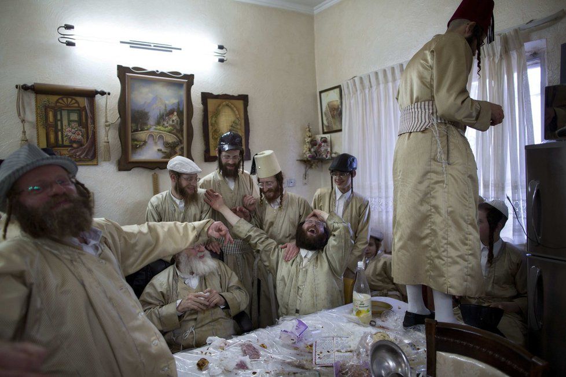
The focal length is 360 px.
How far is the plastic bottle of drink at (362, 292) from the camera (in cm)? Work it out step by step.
Edge pixels: (360, 261), (363, 323)
Actual span ≈ 35.6 cm
Span in pixels = √((363 − 360)² + (323 − 261)²) = 62 px
Depth = focal length × actual span / span in pixels = 360 × 35.6 / 62 = 206.7 cm
